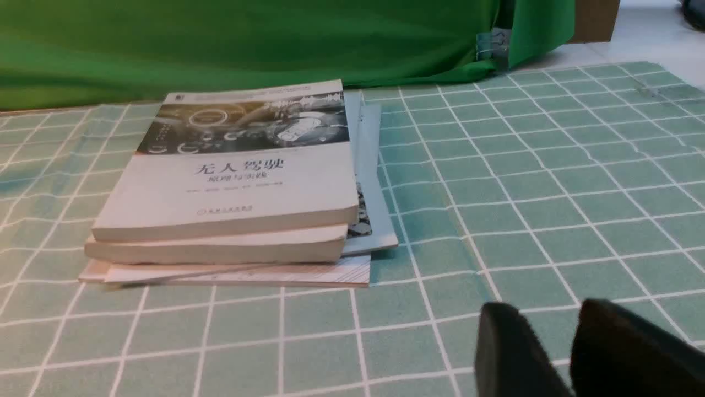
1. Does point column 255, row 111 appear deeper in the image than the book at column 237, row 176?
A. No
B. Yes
B.
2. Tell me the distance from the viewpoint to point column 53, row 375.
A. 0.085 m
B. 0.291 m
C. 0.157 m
B.
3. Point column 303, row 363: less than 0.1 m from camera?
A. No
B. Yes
A.
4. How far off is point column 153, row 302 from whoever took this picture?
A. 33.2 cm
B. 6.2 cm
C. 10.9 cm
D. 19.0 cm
A.
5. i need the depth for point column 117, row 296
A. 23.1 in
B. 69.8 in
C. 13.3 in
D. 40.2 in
C.
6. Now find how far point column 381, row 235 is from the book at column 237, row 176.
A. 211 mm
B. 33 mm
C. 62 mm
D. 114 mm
D.
